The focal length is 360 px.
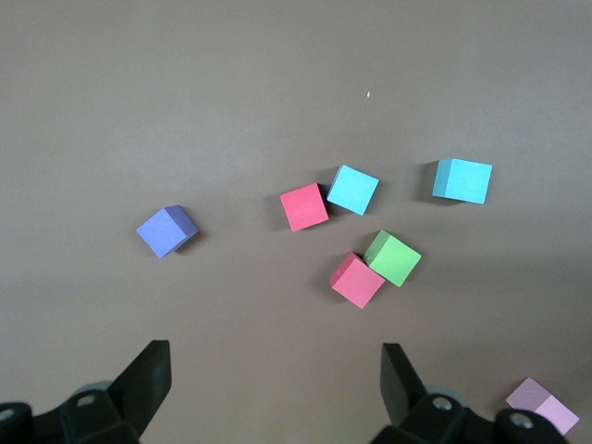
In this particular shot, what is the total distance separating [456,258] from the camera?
0.611 metres

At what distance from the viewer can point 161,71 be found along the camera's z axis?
23.30 inches

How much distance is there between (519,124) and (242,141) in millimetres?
454

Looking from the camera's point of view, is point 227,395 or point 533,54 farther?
point 227,395

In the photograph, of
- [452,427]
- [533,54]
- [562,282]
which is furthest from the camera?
[562,282]

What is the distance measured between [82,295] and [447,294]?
65.1cm

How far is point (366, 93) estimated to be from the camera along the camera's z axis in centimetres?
58.3

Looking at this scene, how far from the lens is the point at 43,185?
62.4cm

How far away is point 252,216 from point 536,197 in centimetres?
47.6

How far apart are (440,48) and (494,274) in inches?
15.14

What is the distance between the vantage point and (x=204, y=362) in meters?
0.654

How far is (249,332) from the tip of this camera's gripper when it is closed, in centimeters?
50.2

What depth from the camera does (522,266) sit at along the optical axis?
607 millimetres

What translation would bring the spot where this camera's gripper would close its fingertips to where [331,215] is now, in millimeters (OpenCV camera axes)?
(66, -81, 446)

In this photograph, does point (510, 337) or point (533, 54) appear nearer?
point (533, 54)

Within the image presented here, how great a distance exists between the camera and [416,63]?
57.3cm

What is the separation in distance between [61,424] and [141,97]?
60.3 cm

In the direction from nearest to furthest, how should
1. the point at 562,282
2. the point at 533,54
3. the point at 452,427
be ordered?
the point at 452,427, the point at 533,54, the point at 562,282

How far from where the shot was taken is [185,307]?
642 mm

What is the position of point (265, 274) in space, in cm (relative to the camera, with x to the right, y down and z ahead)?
(-5.8, 8.4, 62.8)

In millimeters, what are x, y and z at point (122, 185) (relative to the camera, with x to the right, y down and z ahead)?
(-306, -70, 619)

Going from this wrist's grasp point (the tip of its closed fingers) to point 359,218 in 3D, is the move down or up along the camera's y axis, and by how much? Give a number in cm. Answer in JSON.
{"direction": "up", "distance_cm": 7.5}

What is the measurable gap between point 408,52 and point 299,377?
587 millimetres

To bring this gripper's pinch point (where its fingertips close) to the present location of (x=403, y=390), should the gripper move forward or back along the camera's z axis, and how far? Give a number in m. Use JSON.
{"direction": "back", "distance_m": 0.048}

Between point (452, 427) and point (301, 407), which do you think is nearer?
point (452, 427)

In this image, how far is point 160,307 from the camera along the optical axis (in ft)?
2.113

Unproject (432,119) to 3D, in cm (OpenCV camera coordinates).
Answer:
(21.8, -17.4, 58.4)
